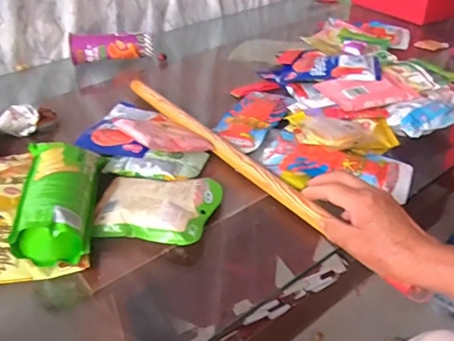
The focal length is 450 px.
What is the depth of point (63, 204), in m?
0.53
